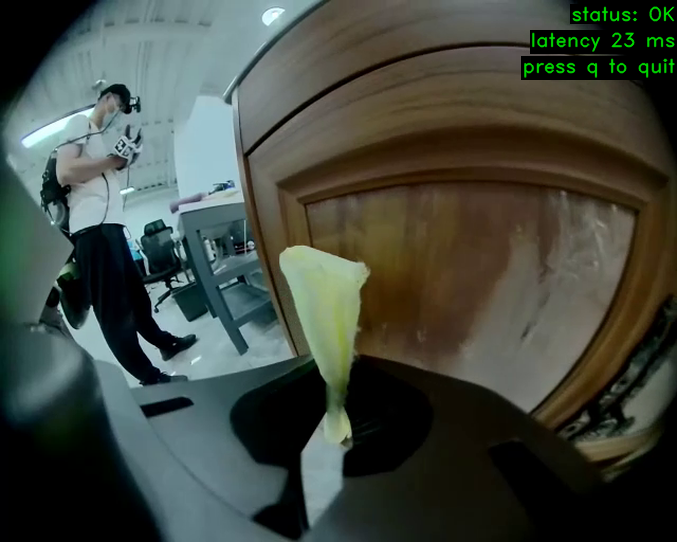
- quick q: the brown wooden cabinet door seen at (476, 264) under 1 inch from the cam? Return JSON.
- {"result": false}
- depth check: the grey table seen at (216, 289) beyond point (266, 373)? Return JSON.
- {"result": true}
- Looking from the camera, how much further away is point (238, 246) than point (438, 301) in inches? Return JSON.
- {"result_in": 74.3}
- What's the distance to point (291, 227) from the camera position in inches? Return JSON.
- {"result_in": 4.0}
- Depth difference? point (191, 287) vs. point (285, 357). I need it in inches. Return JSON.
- {"result_in": 14.6}
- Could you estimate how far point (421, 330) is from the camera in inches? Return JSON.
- {"result_in": 3.0}
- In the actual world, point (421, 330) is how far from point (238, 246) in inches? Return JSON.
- {"result_in": 93.2}
